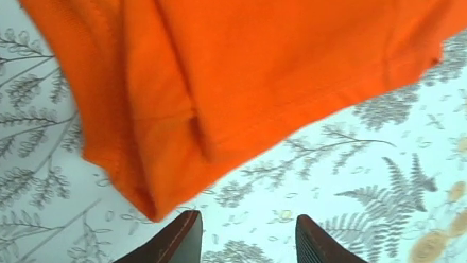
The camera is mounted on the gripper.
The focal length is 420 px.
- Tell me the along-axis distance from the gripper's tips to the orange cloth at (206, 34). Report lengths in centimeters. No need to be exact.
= 8
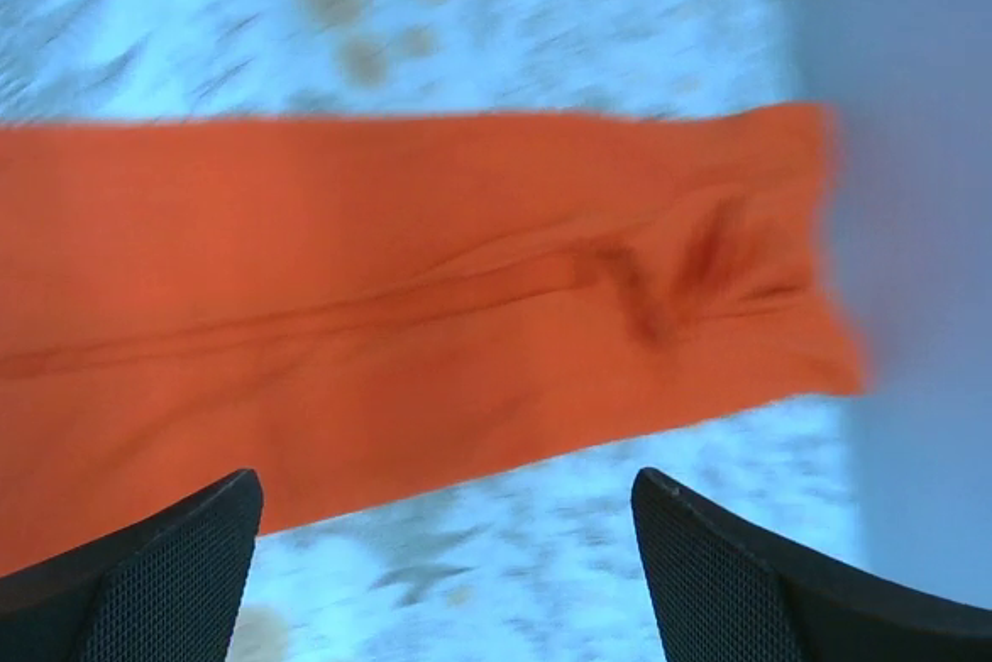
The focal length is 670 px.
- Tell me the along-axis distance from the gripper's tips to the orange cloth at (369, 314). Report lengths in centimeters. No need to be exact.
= 20
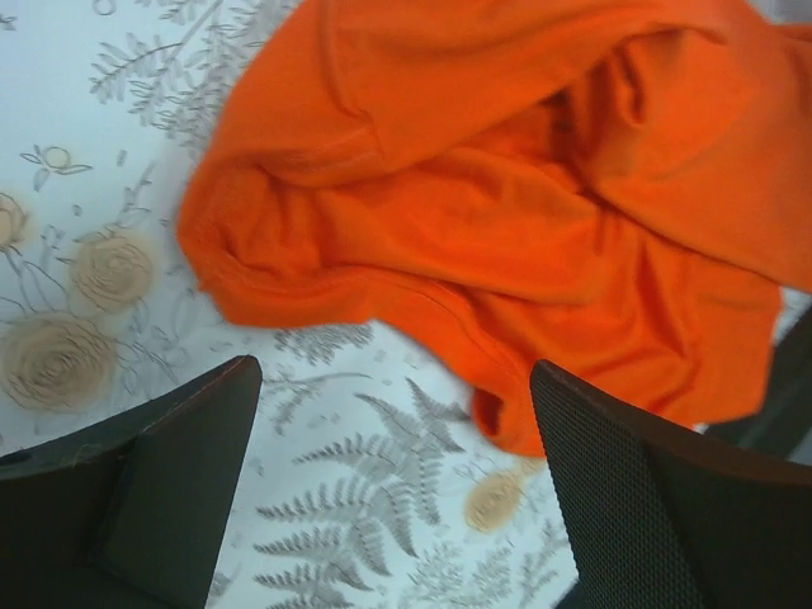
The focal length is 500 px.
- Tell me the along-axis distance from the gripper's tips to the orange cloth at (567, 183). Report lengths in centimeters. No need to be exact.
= 12
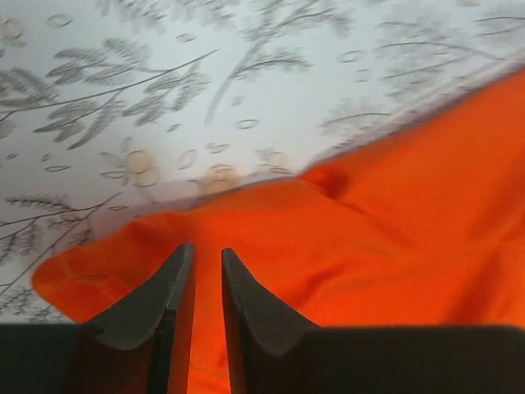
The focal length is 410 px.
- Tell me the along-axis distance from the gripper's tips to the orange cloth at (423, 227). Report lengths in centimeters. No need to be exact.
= 5
